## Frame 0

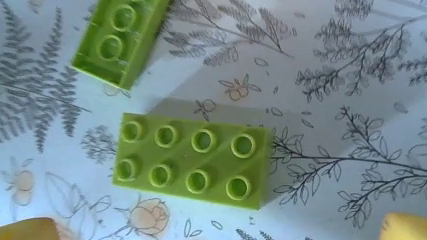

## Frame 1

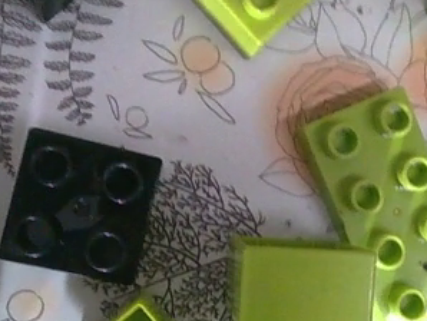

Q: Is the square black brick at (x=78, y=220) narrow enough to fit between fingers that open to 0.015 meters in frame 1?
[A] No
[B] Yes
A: A
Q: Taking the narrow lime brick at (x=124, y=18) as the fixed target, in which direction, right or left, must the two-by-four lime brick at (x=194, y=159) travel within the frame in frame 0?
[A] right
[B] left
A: B
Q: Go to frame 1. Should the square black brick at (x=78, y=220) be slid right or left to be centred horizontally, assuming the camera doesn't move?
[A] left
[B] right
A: B
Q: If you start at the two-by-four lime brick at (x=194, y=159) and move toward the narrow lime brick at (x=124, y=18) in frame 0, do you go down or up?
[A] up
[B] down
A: A
